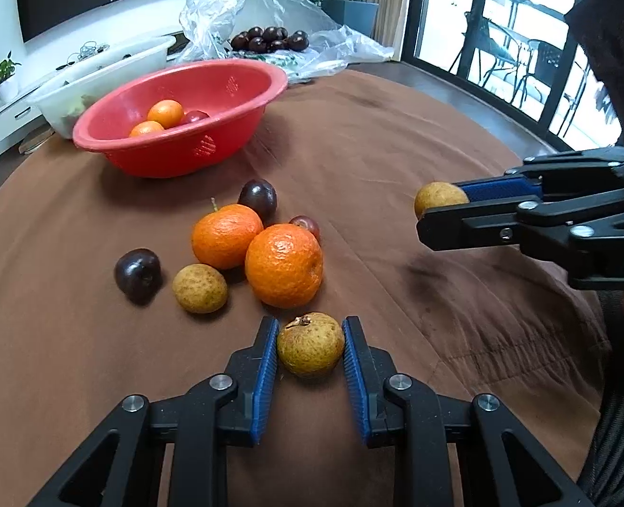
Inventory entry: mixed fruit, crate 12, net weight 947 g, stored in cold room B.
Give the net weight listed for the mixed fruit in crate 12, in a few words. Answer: 947 g
What depth does the camera see the brown tablecloth at 414,160 at, in cm? Just the number. Answer: 24.3
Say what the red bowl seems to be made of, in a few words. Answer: Plastic
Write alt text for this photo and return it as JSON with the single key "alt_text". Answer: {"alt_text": "A black gripper with blue pads holds a small round fruit above a cloth-covered table with oranges and other fruit, while a second gripper at the right holds another."}
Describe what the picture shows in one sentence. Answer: Two black grippers with blue pads each hold a small yellow-brown fruit over a table covered in brown cloth, with oranges, dark round fruit and a red bowl nearby.
